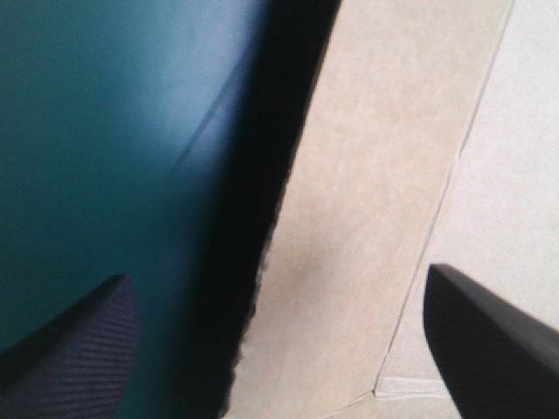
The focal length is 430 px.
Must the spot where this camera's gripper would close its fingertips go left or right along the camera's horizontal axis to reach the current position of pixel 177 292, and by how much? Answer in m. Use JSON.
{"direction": "left", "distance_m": 0.038}

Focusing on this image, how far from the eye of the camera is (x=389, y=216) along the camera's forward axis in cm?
16.2

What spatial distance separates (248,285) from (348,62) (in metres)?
0.093

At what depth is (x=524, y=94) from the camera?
0.189 metres

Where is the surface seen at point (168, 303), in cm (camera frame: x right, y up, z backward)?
(-4.0, -4.2, -15.9)

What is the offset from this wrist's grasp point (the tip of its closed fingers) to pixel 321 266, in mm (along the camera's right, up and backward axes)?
(13, 6, -21)

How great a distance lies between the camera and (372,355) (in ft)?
0.619

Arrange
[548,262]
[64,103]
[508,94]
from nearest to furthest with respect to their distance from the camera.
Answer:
1. [64,103]
2. [508,94]
3. [548,262]

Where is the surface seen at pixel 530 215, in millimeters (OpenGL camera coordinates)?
(122, -13, -209)

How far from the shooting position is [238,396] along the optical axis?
0.131 meters

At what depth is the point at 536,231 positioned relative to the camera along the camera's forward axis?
21.3cm

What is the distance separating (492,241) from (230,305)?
4.98 inches

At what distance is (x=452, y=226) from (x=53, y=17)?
0.564 feet

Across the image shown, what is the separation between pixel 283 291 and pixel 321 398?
0.063 m

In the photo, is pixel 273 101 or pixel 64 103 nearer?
pixel 64 103

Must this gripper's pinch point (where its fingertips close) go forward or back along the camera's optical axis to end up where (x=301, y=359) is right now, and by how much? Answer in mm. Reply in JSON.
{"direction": "forward", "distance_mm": 29}

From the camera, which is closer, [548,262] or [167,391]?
[167,391]

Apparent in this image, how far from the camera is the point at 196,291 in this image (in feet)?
0.530

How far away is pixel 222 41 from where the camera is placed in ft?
0.469

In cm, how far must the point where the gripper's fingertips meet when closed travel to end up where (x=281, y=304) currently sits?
1.3

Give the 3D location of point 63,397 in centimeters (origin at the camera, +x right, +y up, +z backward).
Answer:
(-4.0, -3.9, -8.1)

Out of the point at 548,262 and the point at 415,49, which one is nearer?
the point at 415,49

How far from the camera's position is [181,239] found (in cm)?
15.5

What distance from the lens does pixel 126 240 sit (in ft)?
0.487

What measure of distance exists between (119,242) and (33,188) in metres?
0.031

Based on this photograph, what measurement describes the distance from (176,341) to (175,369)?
0.012 m

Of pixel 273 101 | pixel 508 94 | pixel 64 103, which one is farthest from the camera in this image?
pixel 508 94
